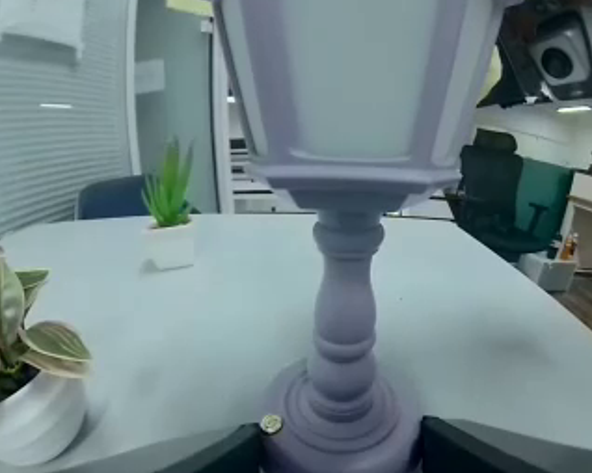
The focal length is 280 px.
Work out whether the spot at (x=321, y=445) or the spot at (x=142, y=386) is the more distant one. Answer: the spot at (x=142, y=386)
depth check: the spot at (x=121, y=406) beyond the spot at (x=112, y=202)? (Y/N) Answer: N
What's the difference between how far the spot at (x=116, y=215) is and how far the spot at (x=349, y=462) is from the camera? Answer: 0.728 m
